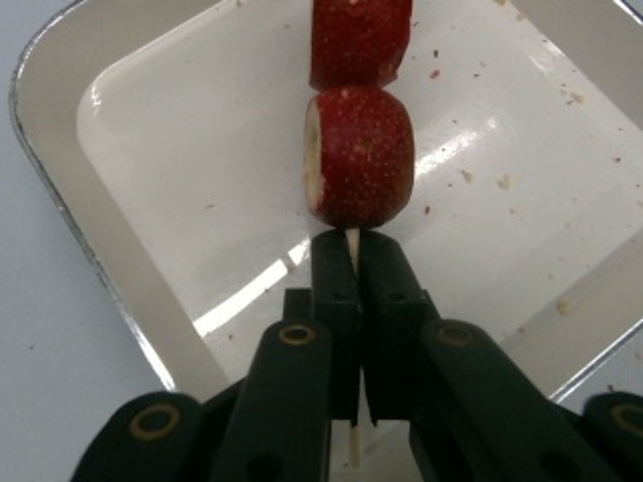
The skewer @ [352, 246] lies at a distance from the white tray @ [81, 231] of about 2.5 in.
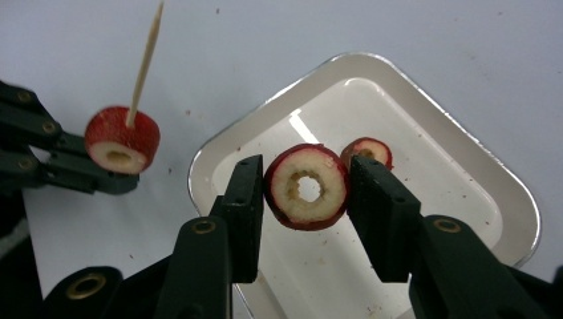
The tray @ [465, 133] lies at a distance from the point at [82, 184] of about 8.0 in.
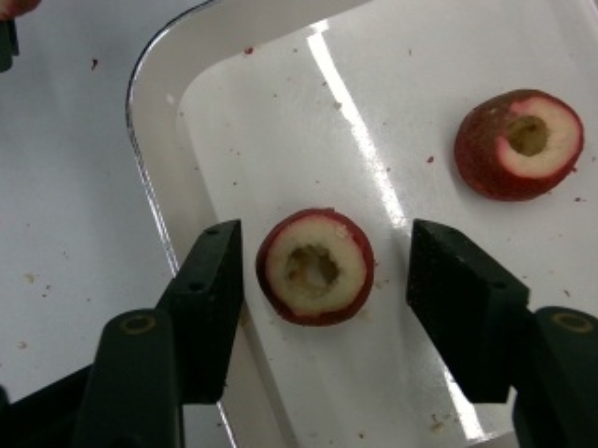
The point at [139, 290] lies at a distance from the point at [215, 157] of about 1.9 in.
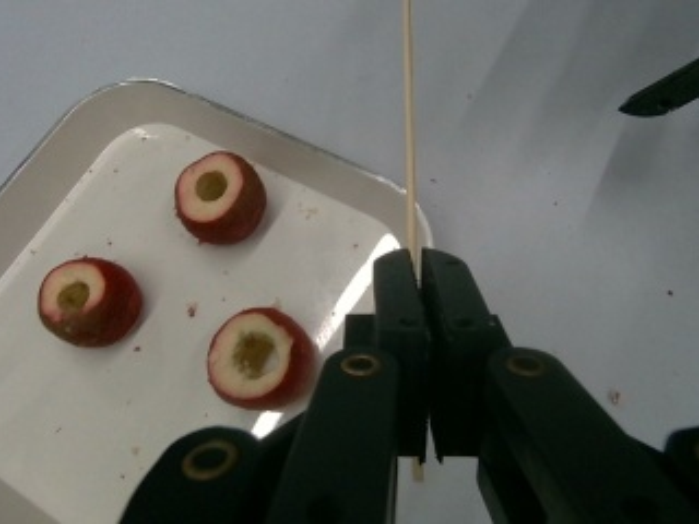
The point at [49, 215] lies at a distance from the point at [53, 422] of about 3.1 in.
